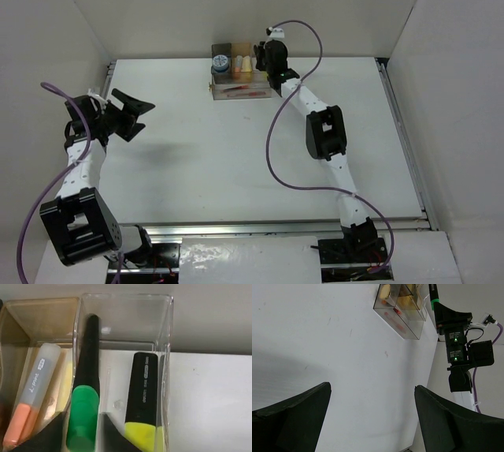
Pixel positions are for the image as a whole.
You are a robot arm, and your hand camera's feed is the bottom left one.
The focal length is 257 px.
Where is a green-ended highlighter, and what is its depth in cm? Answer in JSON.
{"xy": [88, 374], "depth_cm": 15.5}
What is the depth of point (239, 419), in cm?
22.4
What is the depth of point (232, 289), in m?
0.194
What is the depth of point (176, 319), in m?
0.237
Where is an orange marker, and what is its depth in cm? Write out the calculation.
Pixel: (31, 403)
Opposite edges: (21, 394), (43, 402)
Size in the image = √((43 − 21)² + (402 − 394)²) = 23 px
Real size ≈ 2.3 cm
Depth = focal length × real size / size in the image = 257 × 2.3 / 23 = 25.7 cm
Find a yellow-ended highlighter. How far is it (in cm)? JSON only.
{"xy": [143, 401], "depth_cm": 23.1}
